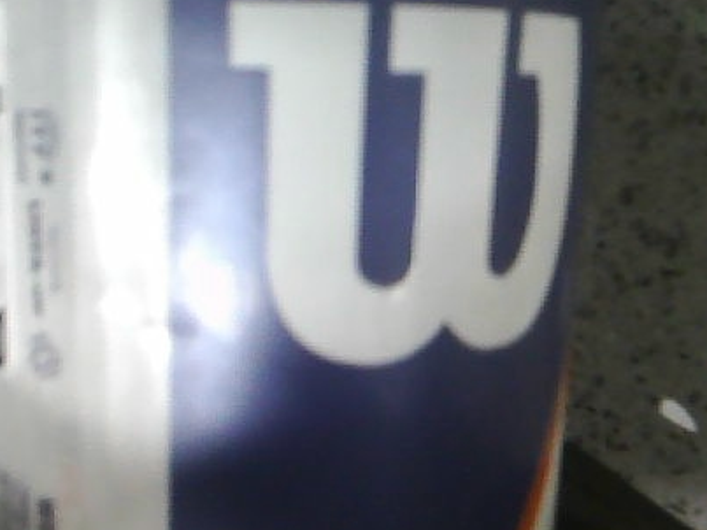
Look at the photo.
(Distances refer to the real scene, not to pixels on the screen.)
- distance from pixel [242, 34] to pixel [213, 504]: 3.7 cm
- pixel [328, 325] camera range: 6.8 cm
- pixel [328, 325]–pixel [372, 474] distance: 1.3 cm
